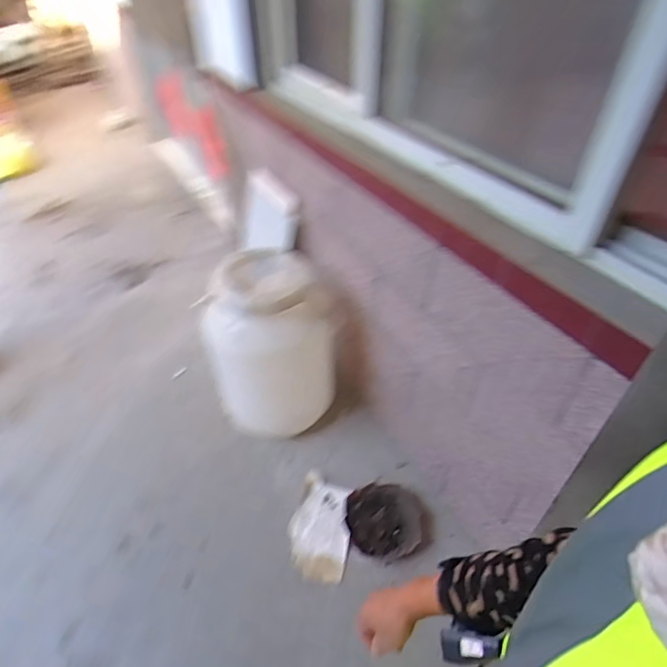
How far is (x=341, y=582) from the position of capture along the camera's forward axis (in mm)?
1257

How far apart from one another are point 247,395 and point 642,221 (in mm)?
1344

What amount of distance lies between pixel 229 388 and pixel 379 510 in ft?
2.024

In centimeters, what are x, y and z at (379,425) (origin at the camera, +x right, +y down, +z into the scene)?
(15.6, 31.4, 154.3)

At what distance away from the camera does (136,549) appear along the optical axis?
136.6 cm

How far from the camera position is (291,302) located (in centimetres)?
130.0

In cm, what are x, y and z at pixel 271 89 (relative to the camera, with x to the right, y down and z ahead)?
(-22.6, -88.2, 163.6)

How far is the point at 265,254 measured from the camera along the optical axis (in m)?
1.346

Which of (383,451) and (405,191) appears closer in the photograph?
(405,191)

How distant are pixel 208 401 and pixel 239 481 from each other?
1.088 feet

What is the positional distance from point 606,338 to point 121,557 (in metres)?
1.395

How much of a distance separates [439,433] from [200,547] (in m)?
0.799

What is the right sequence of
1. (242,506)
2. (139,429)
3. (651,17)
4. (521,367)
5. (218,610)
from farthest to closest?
(139,429)
(242,506)
(218,610)
(521,367)
(651,17)

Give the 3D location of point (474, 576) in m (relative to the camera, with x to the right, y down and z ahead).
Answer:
(0.151, 0.260, 0.484)

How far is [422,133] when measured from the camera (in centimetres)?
104.9

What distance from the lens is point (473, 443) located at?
114.6 centimetres

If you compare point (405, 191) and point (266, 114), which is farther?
point (266, 114)

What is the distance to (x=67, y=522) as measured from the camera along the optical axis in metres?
1.485

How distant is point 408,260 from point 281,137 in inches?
28.81

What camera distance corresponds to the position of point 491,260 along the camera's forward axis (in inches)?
34.30

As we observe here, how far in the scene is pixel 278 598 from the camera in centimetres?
124.7

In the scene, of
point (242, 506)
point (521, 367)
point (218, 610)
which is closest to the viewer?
point (521, 367)

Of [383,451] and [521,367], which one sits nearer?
[521,367]
